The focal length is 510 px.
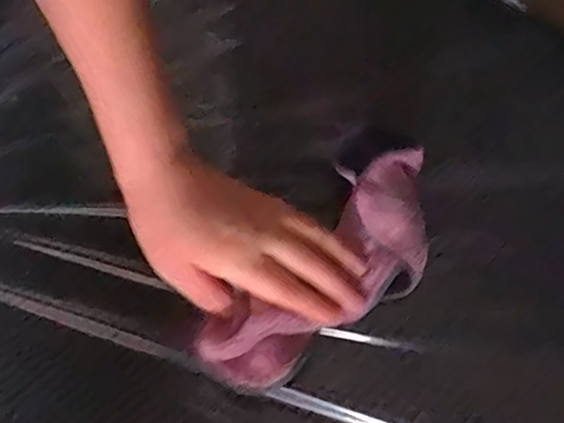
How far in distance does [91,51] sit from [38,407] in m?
0.224

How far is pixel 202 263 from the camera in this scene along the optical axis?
306 millimetres

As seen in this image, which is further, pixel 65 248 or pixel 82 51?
pixel 65 248

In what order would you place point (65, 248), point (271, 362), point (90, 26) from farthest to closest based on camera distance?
1. point (65, 248)
2. point (271, 362)
3. point (90, 26)

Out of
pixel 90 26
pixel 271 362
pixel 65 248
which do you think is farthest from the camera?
pixel 65 248

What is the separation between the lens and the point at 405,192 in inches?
14.51

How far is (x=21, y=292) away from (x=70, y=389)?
0.080 meters

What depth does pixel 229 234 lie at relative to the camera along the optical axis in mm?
308

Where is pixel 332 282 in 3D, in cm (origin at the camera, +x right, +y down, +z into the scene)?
(3.3, 4.6, 33.4)

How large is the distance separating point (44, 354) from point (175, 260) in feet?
0.392

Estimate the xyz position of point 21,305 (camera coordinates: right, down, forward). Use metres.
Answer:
(-0.180, 0.065, 0.355)

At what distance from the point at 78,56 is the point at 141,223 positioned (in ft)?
0.333

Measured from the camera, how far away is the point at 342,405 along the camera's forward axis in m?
0.318

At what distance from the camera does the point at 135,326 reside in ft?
1.125

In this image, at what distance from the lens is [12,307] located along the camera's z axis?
1.166 ft

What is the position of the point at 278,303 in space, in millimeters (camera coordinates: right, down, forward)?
(-2, 57, 317)

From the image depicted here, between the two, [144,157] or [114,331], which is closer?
[144,157]

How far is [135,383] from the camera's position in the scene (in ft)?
1.078

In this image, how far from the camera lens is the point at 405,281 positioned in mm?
334

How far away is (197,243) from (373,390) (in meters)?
0.144

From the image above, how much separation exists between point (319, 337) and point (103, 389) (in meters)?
0.143

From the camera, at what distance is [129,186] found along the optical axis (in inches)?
12.16

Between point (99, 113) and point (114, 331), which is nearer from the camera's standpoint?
point (99, 113)
